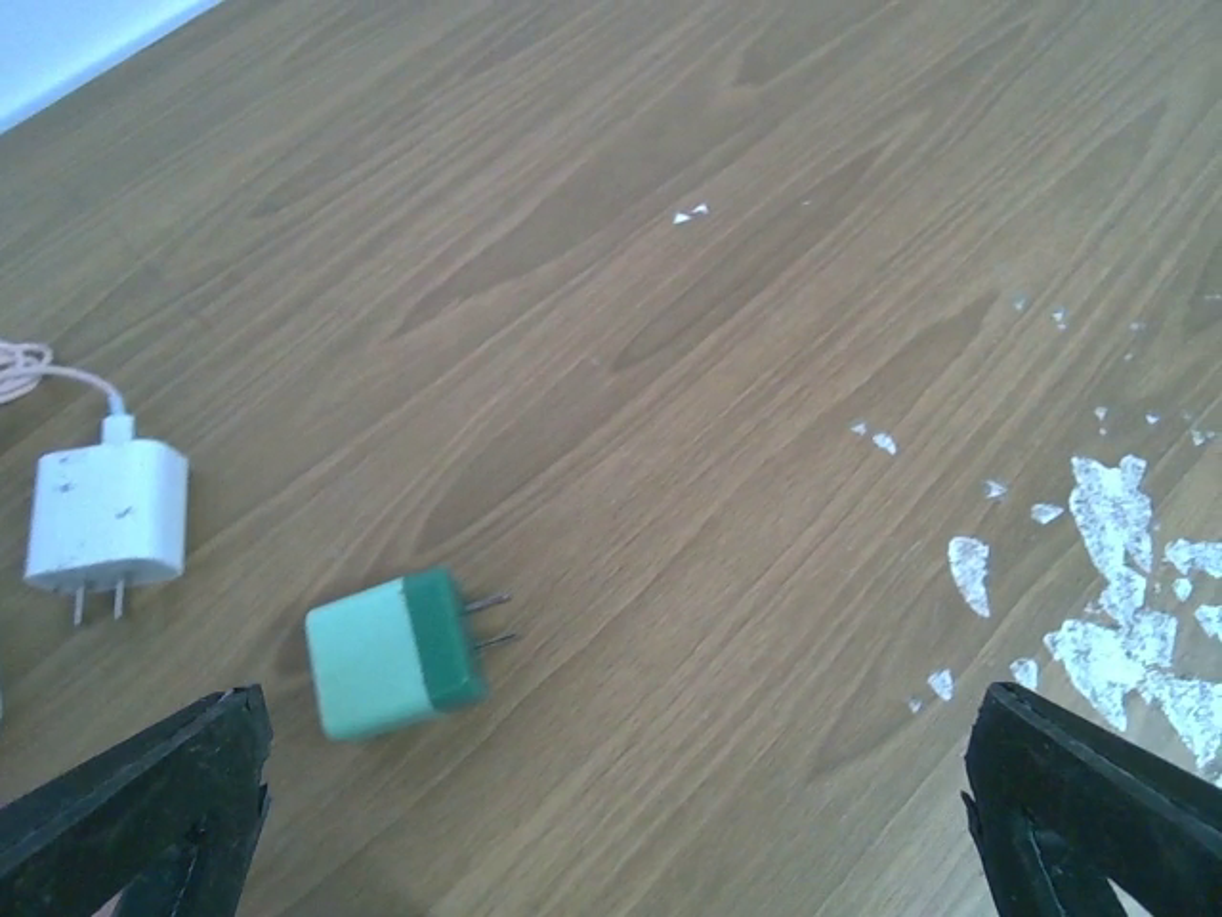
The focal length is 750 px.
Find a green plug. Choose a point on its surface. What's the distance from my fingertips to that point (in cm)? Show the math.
Where the fingertips would meet: pixel (614, 735), depth ≈ 9.5 cm
Green plug: pixel (392, 656), depth ≈ 21.8 cm
Forward = object depth − fingertip depth = 21.8 − 9.5 = 12.3 cm
Right of the fingertips ≈ -6.4 cm
Down from the fingertips ≈ 2.1 cm
Distance = √(forward² + right² + down²) = √(12.3² + (-6.4)² + 2.1²) = 14.0 cm
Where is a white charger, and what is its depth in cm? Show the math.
Pixel: (107, 518)
Edges: (43, 457), (166, 580)
Span in the image = √((166 − 43)² + (580 − 457)²) = 174 px
Real span ≈ 5.6 cm
Depth = focal length × real span ÷ span in the image = 750 × 5.6 ÷ 174 = 24.1 cm
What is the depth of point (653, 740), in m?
0.233
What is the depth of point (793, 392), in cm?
27.7
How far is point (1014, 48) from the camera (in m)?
0.341
